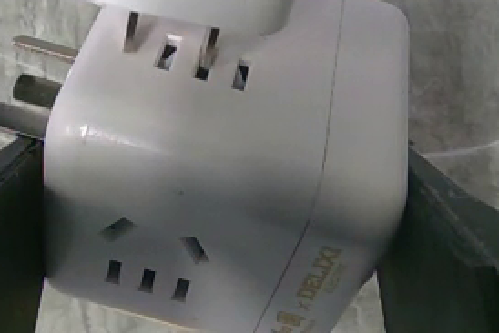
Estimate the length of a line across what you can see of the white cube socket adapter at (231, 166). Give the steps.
True span ≈ 5.7 cm
Endpoints: (44, 166), (405, 166)
Span in pixels = 405 - 44 = 361 px
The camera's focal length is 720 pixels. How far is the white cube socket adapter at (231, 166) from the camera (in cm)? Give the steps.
Distance = focal length · true span / span in pixels = 720 · 5.7 / 361 = 11.4 cm
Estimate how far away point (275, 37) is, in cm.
12.4
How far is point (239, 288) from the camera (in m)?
0.124
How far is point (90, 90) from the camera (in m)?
0.109
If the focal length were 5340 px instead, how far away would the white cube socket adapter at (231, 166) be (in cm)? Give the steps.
Distance = focal length · true span / span in pixels = 5340 · 5.7 / 361 = 84.3 cm
